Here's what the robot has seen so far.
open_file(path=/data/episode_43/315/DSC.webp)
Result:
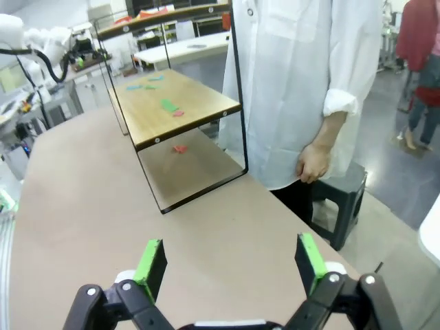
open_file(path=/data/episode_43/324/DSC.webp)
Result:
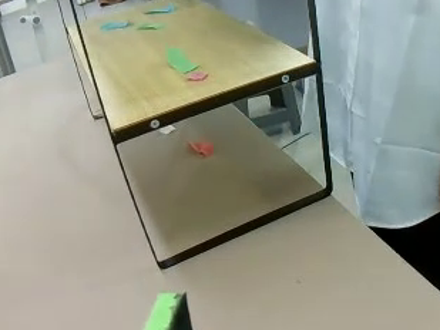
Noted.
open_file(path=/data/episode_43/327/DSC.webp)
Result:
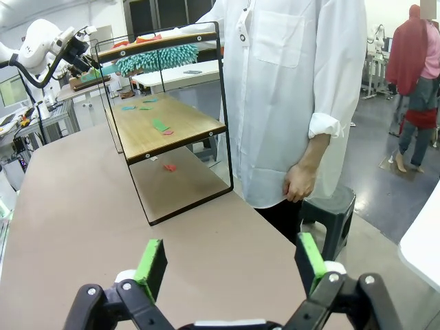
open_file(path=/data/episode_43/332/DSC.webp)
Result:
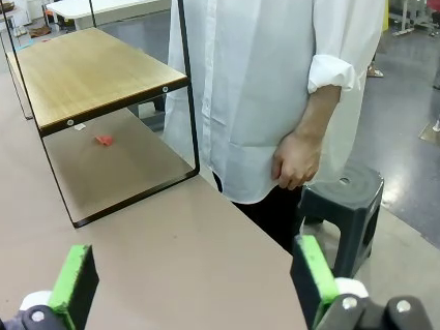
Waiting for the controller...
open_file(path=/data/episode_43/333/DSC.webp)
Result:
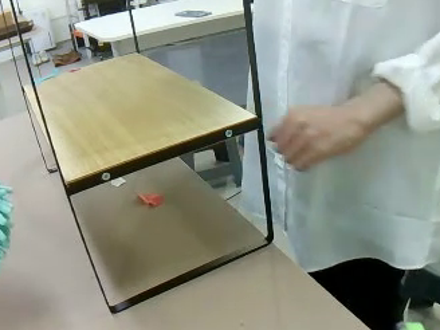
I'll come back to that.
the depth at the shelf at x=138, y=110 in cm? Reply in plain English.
It's roughly 55.5 centimeters from the lens.
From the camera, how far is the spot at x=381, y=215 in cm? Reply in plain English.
63.7 centimeters, roughly.
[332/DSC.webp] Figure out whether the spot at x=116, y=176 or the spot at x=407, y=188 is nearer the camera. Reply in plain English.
The spot at x=116, y=176 sits closer.
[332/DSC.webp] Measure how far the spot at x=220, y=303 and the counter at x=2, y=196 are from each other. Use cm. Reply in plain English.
They're about 39.6 centimeters apart.
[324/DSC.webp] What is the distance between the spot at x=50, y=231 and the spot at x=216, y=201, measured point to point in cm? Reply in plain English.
Close to 20.9 centimeters.
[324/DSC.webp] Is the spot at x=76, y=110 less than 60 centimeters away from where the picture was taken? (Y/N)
N
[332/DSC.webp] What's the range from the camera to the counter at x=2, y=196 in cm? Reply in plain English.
Somewhere near 53.5 centimeters.
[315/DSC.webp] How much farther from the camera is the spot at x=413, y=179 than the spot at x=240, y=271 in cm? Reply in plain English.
I'd say 109.4 centimeters.
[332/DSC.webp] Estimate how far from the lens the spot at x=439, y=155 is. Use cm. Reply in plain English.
It's about 190.1 centimeters away.
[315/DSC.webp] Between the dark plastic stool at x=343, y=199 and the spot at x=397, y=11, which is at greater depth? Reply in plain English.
The spot at x=397, y=11.
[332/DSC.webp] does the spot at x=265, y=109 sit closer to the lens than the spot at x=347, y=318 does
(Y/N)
N
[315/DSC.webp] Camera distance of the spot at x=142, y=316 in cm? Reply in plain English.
That's 7.8 centimeters.
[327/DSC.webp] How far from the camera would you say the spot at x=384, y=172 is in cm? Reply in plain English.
That's 184.0 centimeters.
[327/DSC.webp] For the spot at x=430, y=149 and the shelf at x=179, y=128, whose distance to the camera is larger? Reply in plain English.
It would be the spot at x=430, y=149.
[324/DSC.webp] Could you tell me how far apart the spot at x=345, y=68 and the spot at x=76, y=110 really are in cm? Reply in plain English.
The distance is about 47.0 centimeters.
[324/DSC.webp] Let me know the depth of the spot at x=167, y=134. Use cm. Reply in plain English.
The camera is 75.1 centimeters from the spot at x=167, y=134.
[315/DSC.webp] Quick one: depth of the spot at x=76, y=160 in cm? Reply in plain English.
Around 68.3 centimeters.
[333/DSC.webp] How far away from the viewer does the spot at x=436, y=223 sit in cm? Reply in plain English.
Close to 59.9 centimeters.
